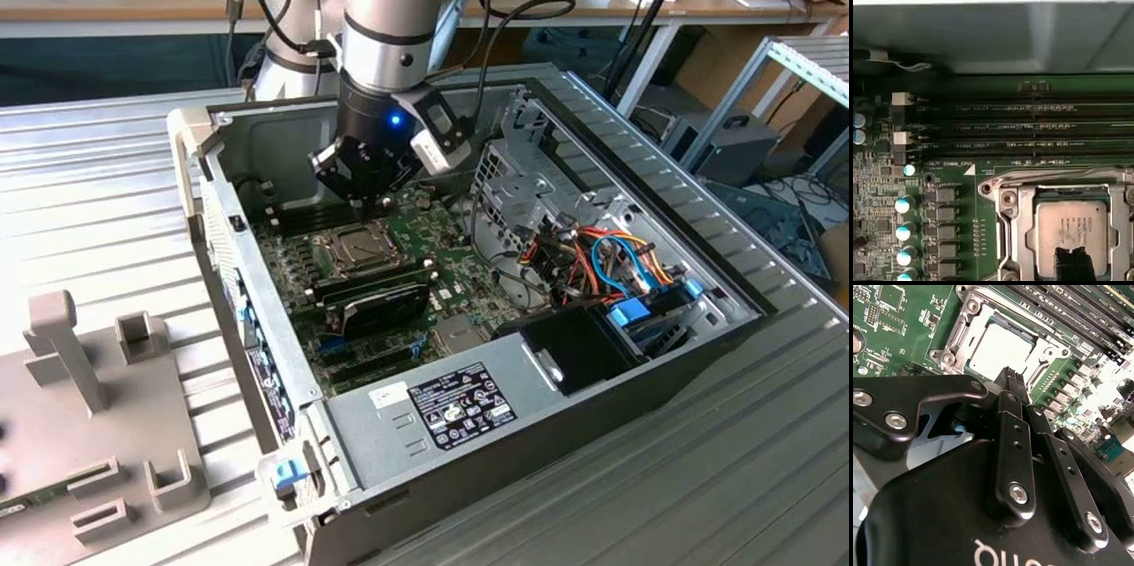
**Question:** Given 3 inches, is the socket at (x=1073, y=228) nearer the camera than that?
**Answer:** No

**Question:** Calculate the distance from the point at (x=952, y=182) to the socket at (x=1073, y=228).
**Answer:** 2.9 inches

**Question:** Give me the range from the camera to the point at (x=955, y=272).
**Answer:** 8.5 inches

